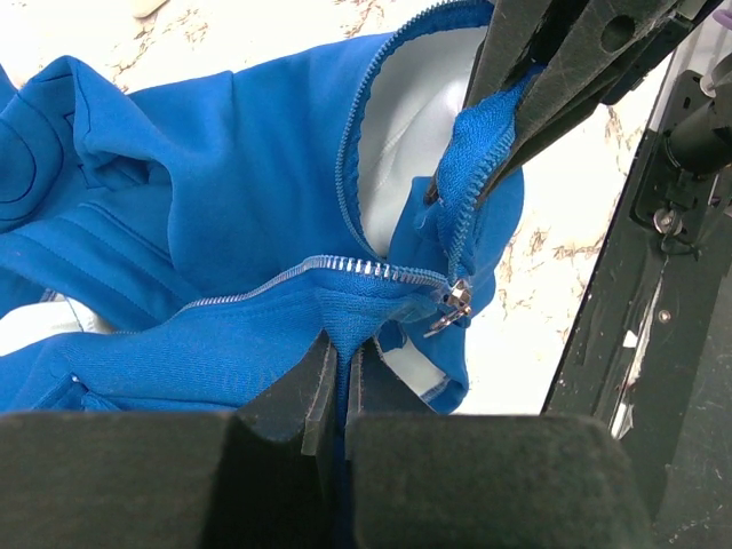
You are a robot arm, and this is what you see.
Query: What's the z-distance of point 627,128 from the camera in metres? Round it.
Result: around 0.48 m
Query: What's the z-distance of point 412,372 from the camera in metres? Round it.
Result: around 0.36 m
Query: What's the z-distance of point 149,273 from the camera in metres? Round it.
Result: around 0.33 m
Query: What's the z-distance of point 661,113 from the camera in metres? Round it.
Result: around 0.49 m
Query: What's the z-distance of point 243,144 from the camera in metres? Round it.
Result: around 0.31 m
